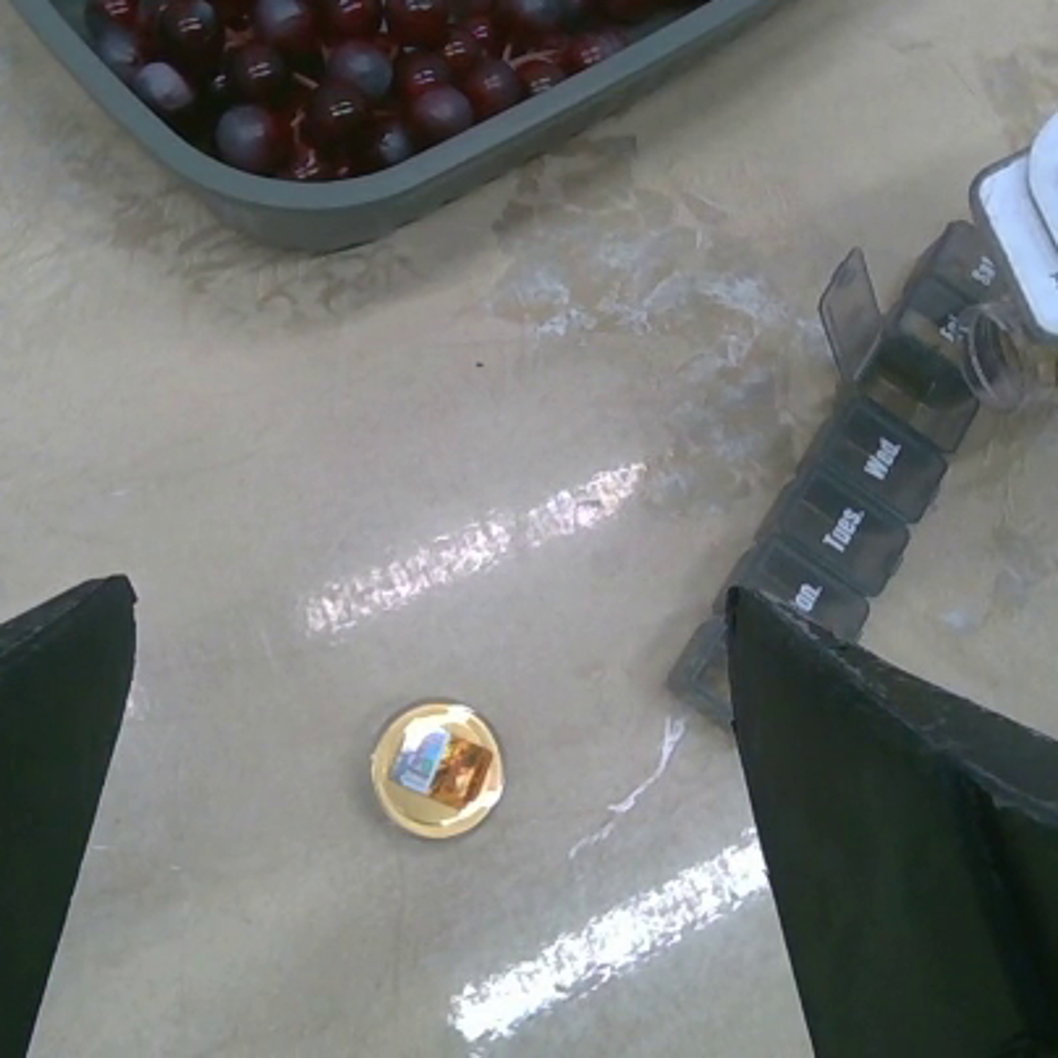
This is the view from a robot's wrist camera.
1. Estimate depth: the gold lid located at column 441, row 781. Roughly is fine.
11 inches
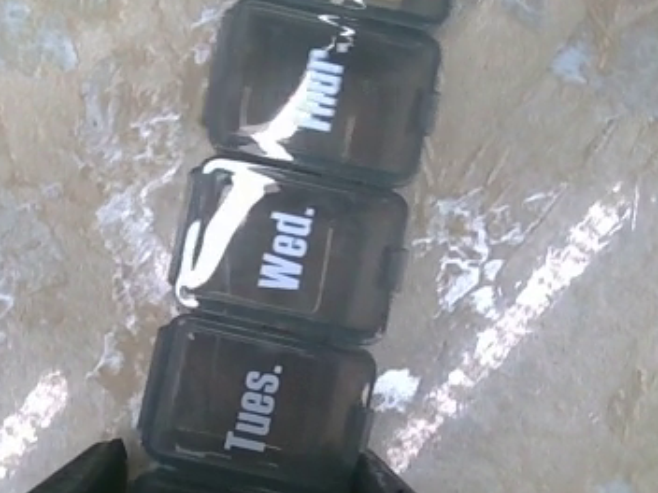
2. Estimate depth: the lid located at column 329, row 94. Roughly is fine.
5 inches
